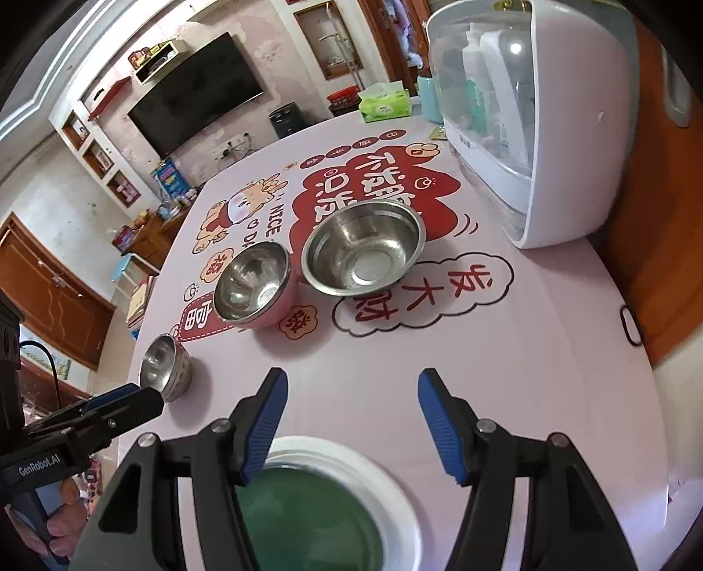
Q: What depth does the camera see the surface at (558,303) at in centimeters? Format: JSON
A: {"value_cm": 23}
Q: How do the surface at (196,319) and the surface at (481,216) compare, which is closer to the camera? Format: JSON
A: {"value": "surface at (481,216)"}
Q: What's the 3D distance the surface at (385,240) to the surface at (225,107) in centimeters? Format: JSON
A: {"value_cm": 208}
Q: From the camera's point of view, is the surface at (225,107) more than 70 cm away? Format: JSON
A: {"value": true}
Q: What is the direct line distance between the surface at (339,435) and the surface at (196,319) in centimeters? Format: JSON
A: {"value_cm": 34}
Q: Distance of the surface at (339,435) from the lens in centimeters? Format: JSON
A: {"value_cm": 25}
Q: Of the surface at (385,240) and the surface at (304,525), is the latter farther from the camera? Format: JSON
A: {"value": false}
